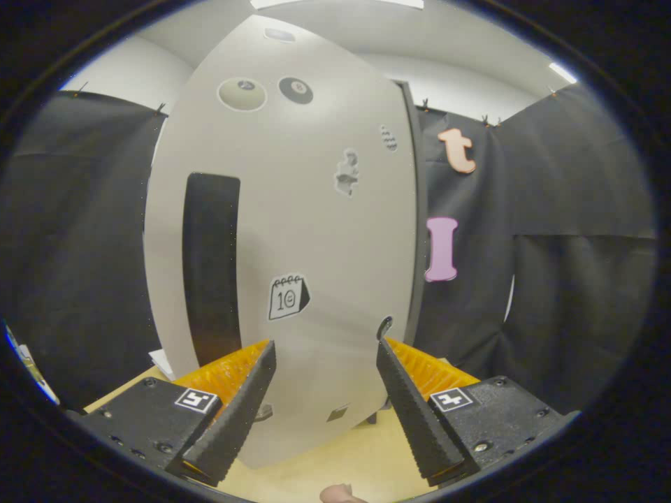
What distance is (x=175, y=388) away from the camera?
0.197 feet

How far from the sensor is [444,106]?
2.974 ft

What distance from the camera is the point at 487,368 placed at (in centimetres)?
81.2

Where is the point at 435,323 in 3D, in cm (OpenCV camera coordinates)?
(40.6, 32.2, 81.3)

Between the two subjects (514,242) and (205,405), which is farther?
(514,242)

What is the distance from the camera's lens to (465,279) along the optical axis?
2.645ft

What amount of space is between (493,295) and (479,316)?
121 millimetres

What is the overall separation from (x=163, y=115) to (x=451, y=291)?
1.732 meters

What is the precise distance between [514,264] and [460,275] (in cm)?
31.2

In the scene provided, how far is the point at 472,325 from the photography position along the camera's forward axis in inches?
31.83

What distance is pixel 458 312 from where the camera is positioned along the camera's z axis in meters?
0.810

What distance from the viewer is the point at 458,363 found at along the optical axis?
32.09 inches

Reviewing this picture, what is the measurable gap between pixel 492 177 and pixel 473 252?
0.409 metres

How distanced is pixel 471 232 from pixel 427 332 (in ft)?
1.612

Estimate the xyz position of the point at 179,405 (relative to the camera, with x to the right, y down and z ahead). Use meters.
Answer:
(-0.057, 0.066, 0.051)

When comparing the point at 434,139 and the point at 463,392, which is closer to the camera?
the point at 463,392

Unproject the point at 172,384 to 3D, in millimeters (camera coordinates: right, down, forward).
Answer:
(-68, 65, 62)

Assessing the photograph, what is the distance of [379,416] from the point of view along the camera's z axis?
1.508 ft

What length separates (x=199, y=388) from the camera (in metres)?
0.074

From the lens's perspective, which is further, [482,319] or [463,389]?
[482,319]

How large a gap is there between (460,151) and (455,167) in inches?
4.34
